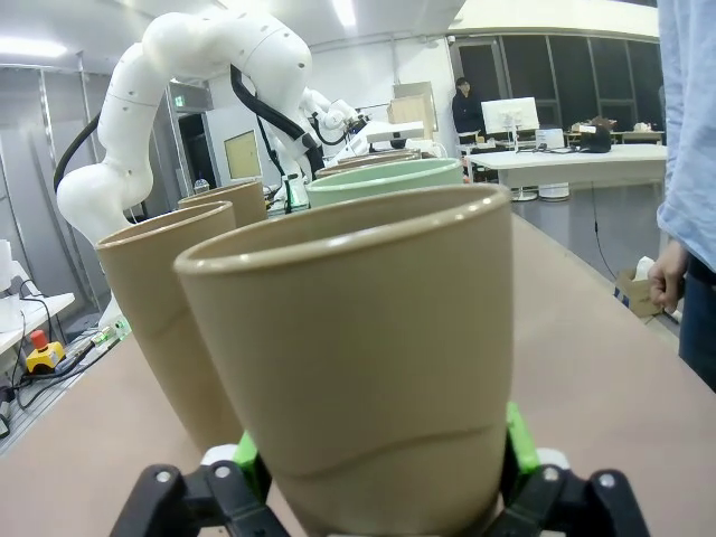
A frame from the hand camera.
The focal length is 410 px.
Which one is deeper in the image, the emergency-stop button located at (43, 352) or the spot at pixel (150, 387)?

The emergency-stop button located at (43, 352)

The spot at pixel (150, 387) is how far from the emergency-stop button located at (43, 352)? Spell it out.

Sixty-three centimetres

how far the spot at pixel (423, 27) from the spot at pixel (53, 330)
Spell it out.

Five hundred sixty-five centimetres

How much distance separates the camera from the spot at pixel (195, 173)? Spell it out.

Five hundred thirty-three centimetres

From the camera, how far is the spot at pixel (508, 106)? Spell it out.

Four hundred fifty-eight centimetres

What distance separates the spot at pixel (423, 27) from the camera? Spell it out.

Four hundred seventy-eight centimetres

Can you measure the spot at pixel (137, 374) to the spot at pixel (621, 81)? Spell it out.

Seven hundred eight centimetres

